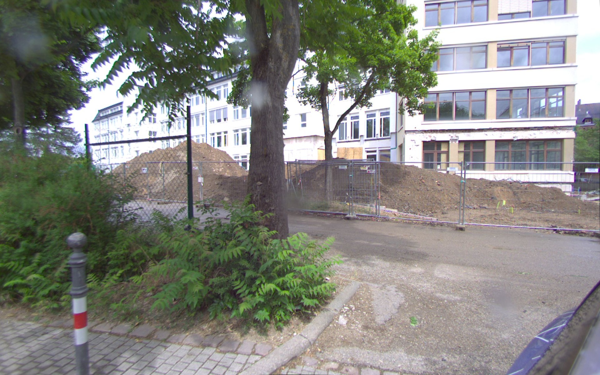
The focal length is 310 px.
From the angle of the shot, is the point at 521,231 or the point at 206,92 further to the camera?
the point at 521,231

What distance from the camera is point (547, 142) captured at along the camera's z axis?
1013 inches

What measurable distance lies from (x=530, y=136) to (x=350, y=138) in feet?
57.4

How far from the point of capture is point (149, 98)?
2726mm

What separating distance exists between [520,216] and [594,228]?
239 centimetres

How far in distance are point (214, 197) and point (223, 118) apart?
171 ft

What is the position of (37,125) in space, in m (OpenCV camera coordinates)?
(-13.26, -2.87, 15.88)

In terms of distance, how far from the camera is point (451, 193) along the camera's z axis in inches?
623

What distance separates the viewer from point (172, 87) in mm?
2549

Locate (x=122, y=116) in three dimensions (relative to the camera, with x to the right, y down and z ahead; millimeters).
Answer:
(-39173, -14677, 70008)

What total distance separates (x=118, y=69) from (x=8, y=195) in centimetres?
251

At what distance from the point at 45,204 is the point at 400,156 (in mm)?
32160

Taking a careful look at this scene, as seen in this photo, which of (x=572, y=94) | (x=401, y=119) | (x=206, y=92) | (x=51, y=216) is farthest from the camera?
(x=401, y=119)

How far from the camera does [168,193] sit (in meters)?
17.9

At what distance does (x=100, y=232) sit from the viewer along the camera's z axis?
413 cm

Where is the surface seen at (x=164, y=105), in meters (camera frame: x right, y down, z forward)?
(-1.16, -0.66, 2.72)

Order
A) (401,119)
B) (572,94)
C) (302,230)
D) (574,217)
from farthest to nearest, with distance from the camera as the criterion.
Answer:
(401,119)
(572,94)
(574,217)
(302,230)

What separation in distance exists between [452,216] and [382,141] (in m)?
24.0

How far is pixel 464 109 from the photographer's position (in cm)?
3245

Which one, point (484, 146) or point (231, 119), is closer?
point (484, 146)

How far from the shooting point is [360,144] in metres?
36.7

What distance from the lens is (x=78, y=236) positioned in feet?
12.0
